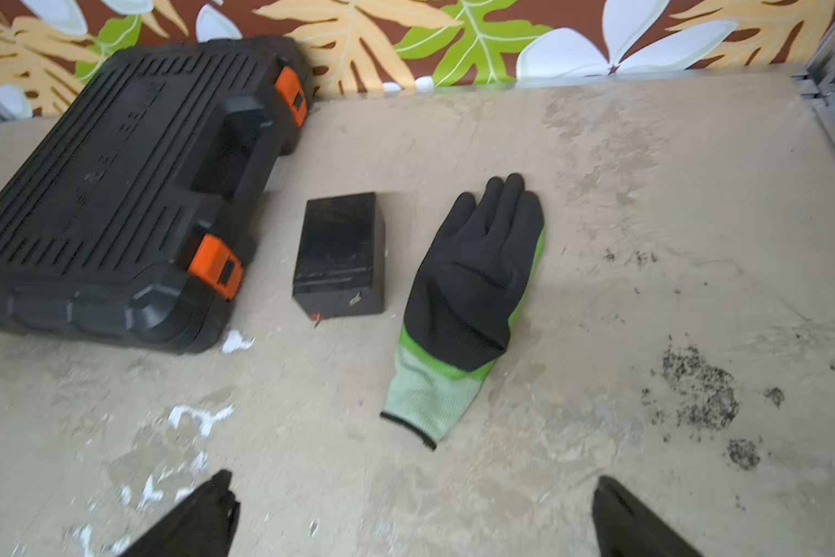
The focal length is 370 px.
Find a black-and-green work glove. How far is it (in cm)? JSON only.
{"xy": [483, 256], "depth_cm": 32.7}
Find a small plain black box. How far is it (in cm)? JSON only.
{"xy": [337, 284], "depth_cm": 30.5}
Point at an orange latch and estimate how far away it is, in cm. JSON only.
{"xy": [217, 266], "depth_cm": 33.1}
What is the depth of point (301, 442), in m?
0.298
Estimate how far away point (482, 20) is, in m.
0.433
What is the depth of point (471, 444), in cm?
27.8
